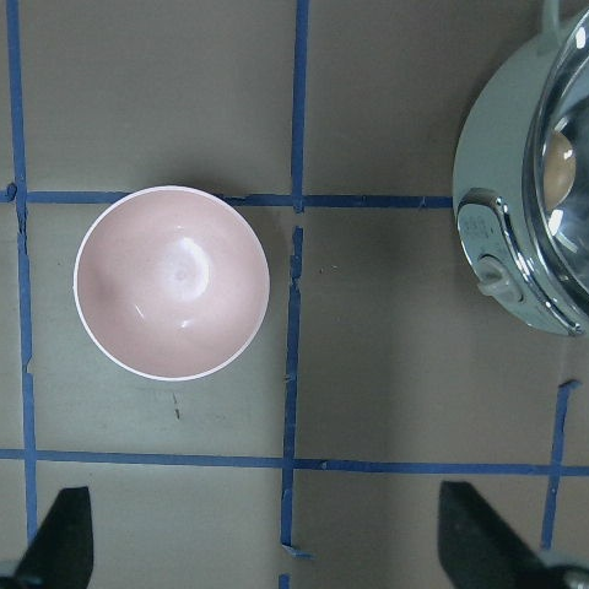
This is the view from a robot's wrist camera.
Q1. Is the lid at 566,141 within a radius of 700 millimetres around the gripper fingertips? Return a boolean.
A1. True

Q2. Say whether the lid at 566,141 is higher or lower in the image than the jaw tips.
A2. Higher

